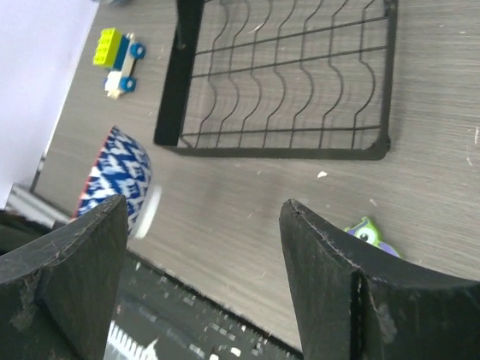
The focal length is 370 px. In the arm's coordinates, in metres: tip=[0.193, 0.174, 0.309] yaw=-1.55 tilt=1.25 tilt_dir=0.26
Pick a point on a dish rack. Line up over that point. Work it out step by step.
Dish rack: pixel (279, 81)
Going straight down, the gripper lands at: (369, 246)
Offset right in the picture ≈ -0.086 m
Offset up in the picture ≈ 0.214 m
Picture right, in the arm's axes = (cos(yaw), sin(yaw)) = (cos(-1.55), sin(-1.55)) = (0.021, -1.000)
Picture up, in the arm's axes = (-sin(yaw), cos(yaw)) = (1.000, 0.021)
Move = offset right · picture right + offset up · picture up = -0.086 · (0.021, -1.000) + 0.214 · (1.000, 0.021) = (0.212, 0.090) m
Target = tip + move = (0.193, 0.174) + (0.212, 0.090) = (0.405, 0.264) m
Distance to move = √(0.212² + 0.090²) = 0.230 m
Already lined up (within 0.02 m)? 0.230 ≥ 0.02, so no
